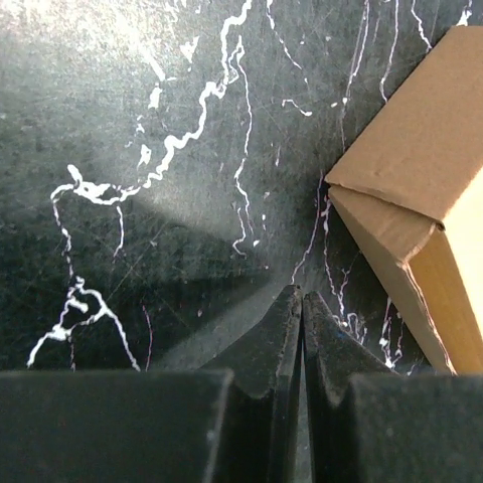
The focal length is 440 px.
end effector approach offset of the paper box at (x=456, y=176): 0.8in.
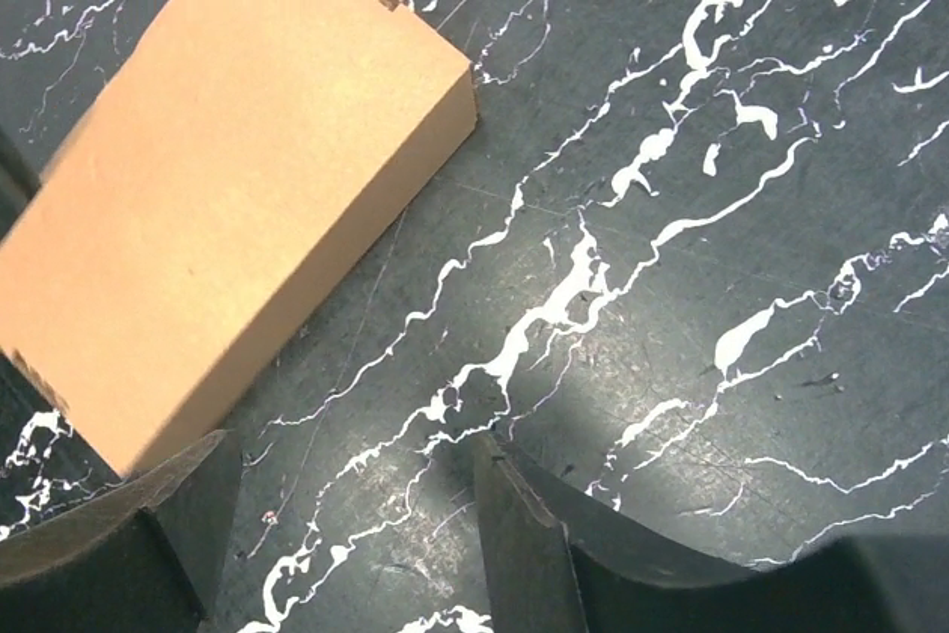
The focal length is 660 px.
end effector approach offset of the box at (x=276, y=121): 4.5in.
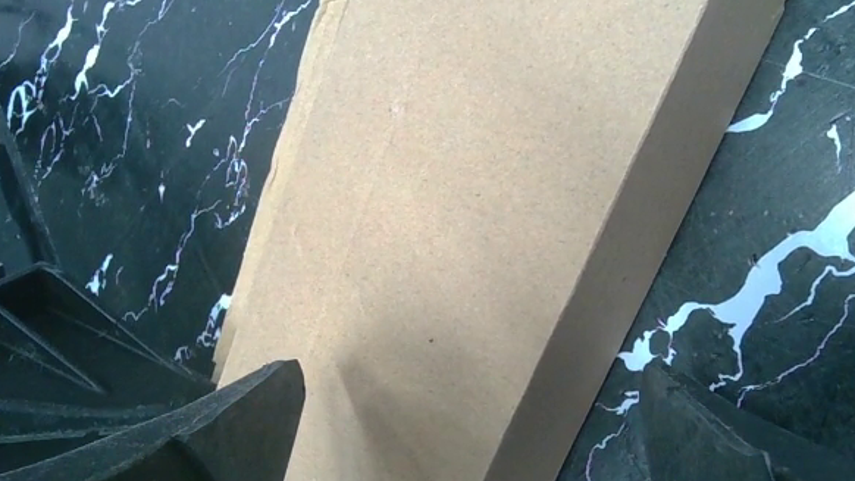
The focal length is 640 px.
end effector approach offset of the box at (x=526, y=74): 1.7in.
